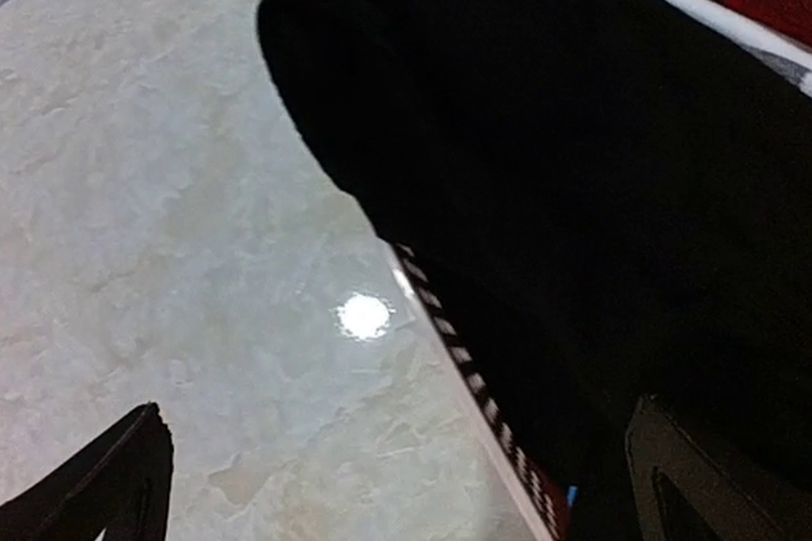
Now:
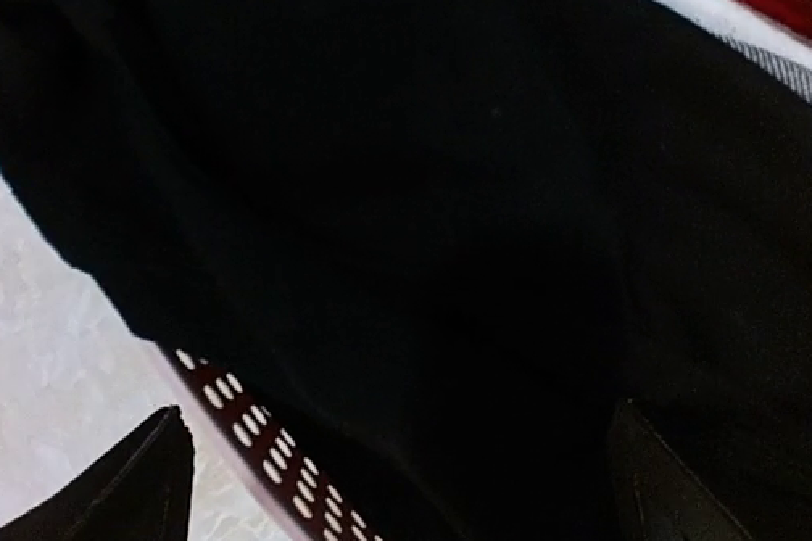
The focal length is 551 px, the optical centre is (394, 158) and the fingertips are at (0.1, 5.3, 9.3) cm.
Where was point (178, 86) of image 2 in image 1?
[432, 74]
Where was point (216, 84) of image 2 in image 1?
[460, 73]
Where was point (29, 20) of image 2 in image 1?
[322, 27]
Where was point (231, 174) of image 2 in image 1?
[464, 129]
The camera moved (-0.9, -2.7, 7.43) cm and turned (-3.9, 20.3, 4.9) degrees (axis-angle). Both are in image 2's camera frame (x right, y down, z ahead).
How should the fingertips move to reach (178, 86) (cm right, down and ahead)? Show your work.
Match in image 1: (432, 74)
Lens distortion: small
Without the rotation = (432, 74) rotated by (3.9, -20.3, -4.9) degrees = (222, 36)
Shift in y = 36 - 86 = -50 px
Pixels from centre = 36 - 158 = -122 px
Depth = (focal length * move down - pixels from centre * move ahead) / shift = (551 * (-2.7) - (-122) * 7.43) / (-50) = (-1487.7 - (-906.46)) / (-50) = -581.24 / (-50) = 11.6 cm
Right of the camera: about -4.9 cm
Down from the camera: about -1.6 cm
Offset = (right, down, depth) - fingertips = (-4.9, -1.6, 11.6) - (0.1, 5.3, 9.3) = (-5.0, -6.9, 2.3) cm
Is that point where the fingertips would close? no
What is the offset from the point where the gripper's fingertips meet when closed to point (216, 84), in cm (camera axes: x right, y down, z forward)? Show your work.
Match in image 1: (460, 73)
Lens distortion: small
Without the rotation = (460, 73) rotated by (3.9, -20.3, -4.9) degrees = (252, 34)
Shift in y = 34 - 84 = -50 px
Pixels from centre = 34 - 158 = -124 px
Depth = (focal length * move down - pixels from centre * move ahead) / shift = (551 * (-2.7) - (-124) * 7.43) / (-50) = (-1487.7 - (-921.32)) / (-50) = -566.38 / (-50) = 11.3 cm
Right of the camera = (x - centre x) * depth / focal length = (216 - 394) * 11.3 / 551 = -3.7 cm
Down from the camera = (y - centre y) * depth / focal length = (84 - 158) * 11.3 / 551 = -1.5 cm
Offset = (right, down, depth) - fingertips = (-3.7, -1.5, 11.3) - (0.1, 5.3, 9.3) = (-3.8, -6.8, 2.0) cm
Is that point where the fingertips would close? no
